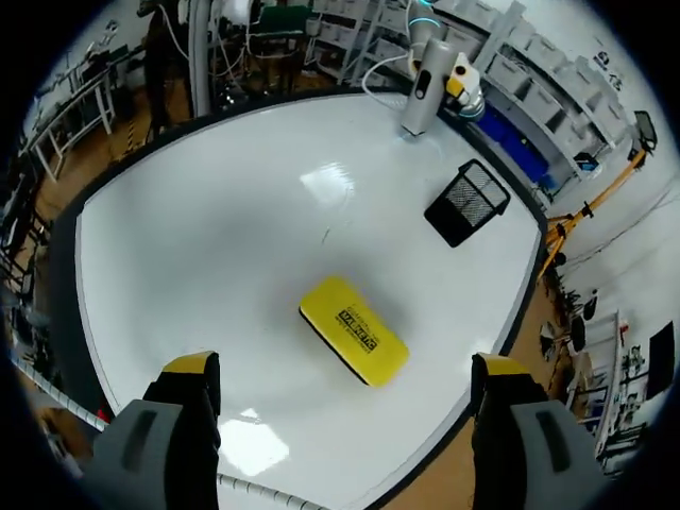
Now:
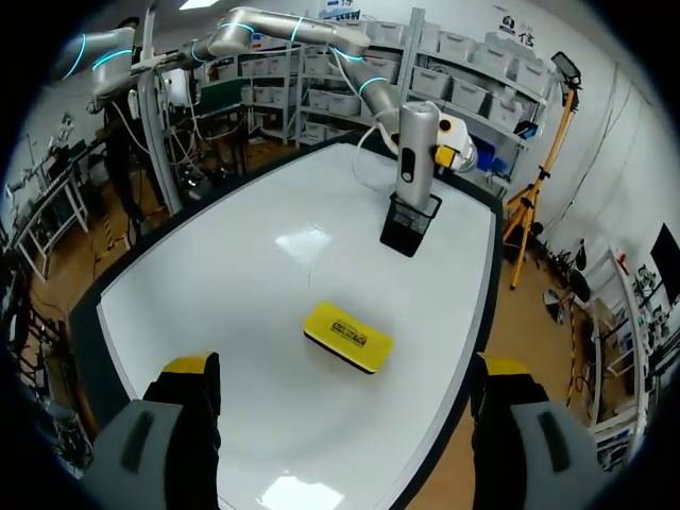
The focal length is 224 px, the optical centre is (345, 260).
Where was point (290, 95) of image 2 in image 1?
[358, 38]
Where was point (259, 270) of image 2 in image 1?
[266, 207]
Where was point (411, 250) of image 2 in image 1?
[455, 239]
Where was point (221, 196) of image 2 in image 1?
[250, 110]
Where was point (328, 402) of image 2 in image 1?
[305, 404]
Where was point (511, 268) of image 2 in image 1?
hidden
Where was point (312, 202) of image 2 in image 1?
[356, 143]
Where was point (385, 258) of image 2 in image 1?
[423, 239]
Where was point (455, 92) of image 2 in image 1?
[530, 94]
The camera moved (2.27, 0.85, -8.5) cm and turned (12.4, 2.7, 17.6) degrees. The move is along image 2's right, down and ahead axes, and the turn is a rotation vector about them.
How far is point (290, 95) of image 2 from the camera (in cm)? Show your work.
Same point in image 1: (358, 38)
Lens distortion: too large to triangulate
Depth ≈ 207.3 cm
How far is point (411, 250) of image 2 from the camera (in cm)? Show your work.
Same point in image 1: (455, 239)
Lens distortion: too large to triangulate
Depth ≈ 39.1 cm
